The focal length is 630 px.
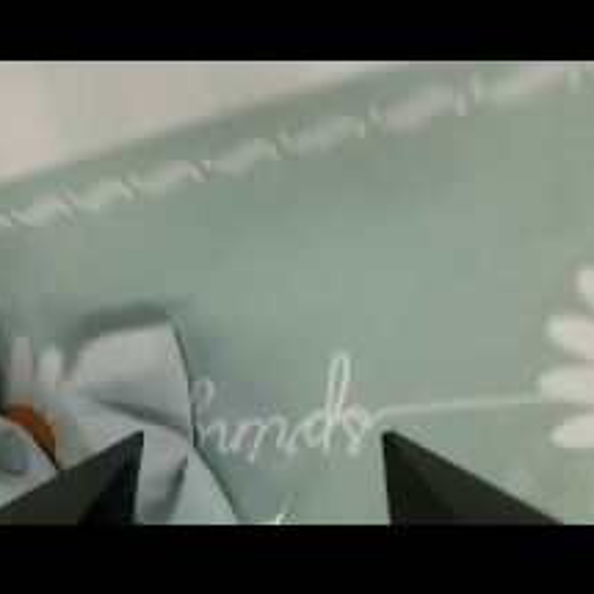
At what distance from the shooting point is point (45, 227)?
0.979ft

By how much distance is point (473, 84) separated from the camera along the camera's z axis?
226 millimetres

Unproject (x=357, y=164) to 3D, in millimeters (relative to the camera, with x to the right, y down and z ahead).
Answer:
(23, -50, 245)

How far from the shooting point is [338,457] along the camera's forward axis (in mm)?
276

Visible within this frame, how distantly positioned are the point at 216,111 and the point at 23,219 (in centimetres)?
11.5

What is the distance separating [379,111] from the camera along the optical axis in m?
0.238

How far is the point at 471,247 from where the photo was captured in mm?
238

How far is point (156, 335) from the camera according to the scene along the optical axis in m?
0.292

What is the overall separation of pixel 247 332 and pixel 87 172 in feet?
0.338

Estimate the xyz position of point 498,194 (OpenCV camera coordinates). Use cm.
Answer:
(7.1, -3.6, 23.1)

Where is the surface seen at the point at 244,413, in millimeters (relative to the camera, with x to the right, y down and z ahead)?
(-24, 53, 287)

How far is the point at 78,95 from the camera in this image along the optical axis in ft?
0.908

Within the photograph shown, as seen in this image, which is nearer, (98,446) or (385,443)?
(385,443)

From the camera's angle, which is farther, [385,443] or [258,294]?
[258,294]

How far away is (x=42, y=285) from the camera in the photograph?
0.308 meters

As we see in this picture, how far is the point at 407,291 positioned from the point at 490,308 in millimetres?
31

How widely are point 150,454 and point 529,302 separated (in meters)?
0.184

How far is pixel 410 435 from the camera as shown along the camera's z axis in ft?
0.864

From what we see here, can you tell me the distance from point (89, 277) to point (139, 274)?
2.8cm

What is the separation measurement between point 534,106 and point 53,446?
10.74 inches
